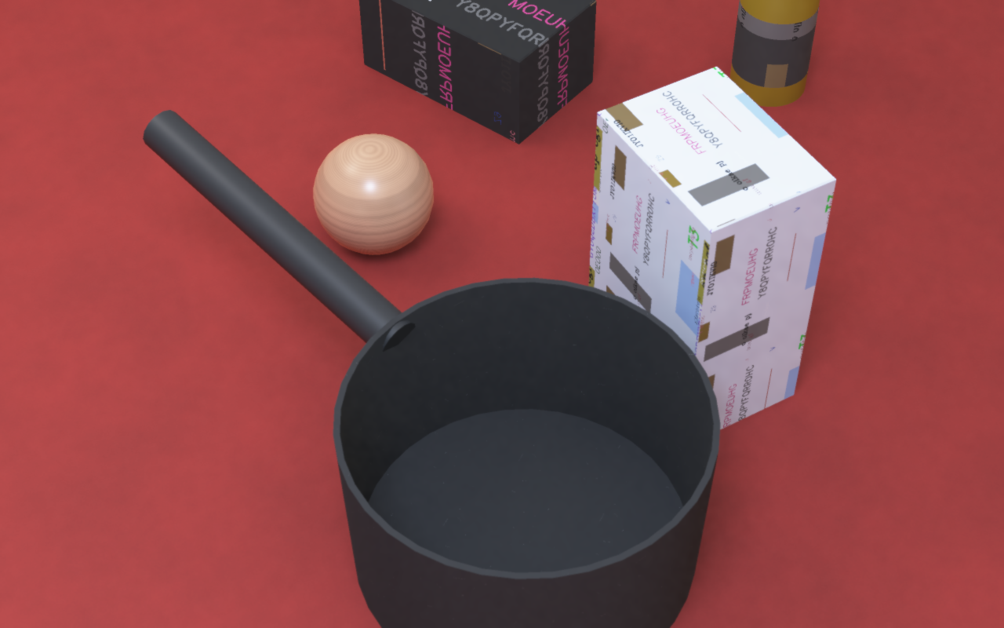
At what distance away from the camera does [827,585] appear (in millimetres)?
769

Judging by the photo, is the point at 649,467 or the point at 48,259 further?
the point at 48,259

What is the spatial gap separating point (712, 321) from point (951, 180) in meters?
0.272

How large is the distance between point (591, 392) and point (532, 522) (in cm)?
7.4

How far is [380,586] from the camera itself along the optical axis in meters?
0.721

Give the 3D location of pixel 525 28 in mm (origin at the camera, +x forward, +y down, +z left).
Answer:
(958, -167, -14)

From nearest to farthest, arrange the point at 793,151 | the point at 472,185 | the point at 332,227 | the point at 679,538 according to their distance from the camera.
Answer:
the point at 679,538
the point at 793,151
the point at 332,227
the point at 472,185

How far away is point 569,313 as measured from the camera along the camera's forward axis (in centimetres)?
78.4

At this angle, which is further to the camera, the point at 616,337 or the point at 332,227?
the point at 332,227

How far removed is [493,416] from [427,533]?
7.9 cm

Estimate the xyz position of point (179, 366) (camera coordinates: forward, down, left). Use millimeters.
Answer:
(864, 28, 171)

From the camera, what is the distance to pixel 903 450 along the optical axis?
2.703ft

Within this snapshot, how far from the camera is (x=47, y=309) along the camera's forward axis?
0.892 meters

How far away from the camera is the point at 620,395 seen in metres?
0.806

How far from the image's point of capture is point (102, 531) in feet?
2.597

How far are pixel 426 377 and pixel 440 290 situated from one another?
11.3cm

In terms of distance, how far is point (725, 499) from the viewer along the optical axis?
31.62 inches

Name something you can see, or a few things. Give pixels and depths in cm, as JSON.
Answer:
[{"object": "pot", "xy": [498, 436], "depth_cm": 82.6}, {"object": "box", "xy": [485, 55], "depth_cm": 95.2}]
